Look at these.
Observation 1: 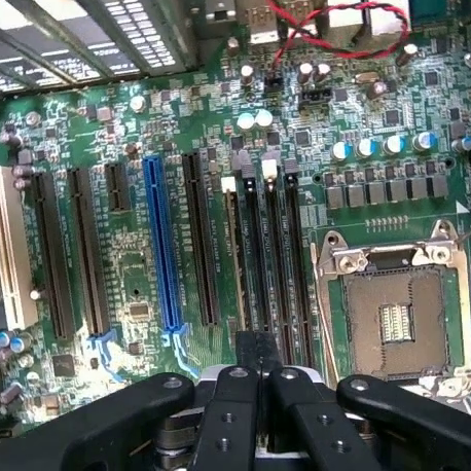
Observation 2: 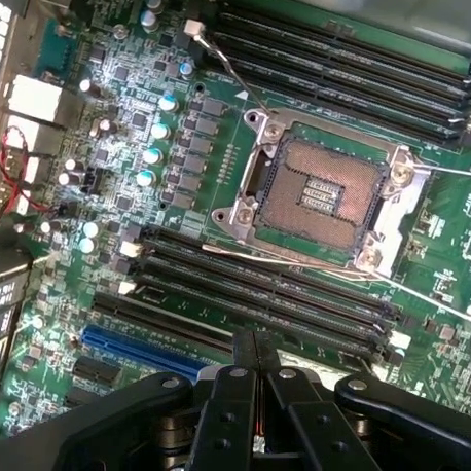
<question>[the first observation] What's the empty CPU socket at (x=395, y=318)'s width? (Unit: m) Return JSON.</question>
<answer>{"answer_m": 0.047}</answer>
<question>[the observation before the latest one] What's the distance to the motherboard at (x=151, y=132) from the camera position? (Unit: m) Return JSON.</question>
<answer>{"answer_m": 0.213}</answer>
